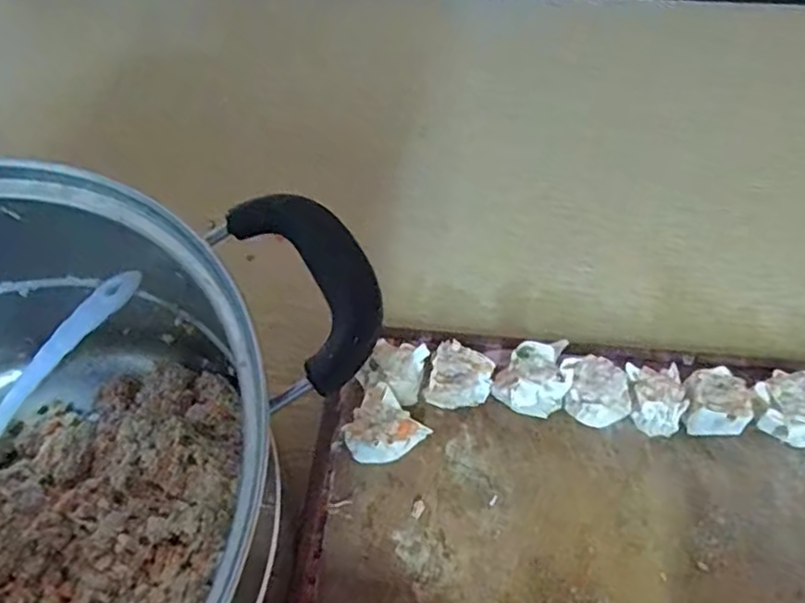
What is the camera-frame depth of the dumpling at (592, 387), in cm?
33.7
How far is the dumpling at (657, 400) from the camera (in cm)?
33.5
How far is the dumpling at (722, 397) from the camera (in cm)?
33.3
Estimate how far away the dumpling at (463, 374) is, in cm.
34.2
